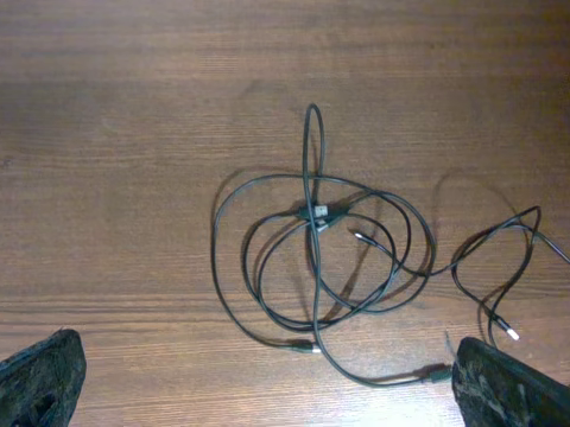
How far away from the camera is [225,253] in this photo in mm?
399

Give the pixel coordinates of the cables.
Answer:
[314, 254]

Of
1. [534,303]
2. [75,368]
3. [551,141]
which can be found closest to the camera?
[75,368]

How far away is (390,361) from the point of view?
0.397 meters

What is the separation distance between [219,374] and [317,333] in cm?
10.4

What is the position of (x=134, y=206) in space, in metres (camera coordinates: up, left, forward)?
(0.007, 0.158, 0.398)

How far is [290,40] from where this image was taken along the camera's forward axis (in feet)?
1.537

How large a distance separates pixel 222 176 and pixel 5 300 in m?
0.245

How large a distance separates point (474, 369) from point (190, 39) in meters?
0.463

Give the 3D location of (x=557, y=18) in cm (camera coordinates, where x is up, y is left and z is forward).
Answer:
(26.5, -37.0, 53.0)

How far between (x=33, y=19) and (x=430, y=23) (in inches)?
19.10

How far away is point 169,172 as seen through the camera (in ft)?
1.350

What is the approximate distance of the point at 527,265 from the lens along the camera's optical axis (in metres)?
0.441

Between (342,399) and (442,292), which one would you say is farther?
(442,292)

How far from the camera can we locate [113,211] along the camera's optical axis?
0.394 meters

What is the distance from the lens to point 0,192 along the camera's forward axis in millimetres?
384

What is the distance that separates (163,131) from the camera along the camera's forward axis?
42.1 centimetres
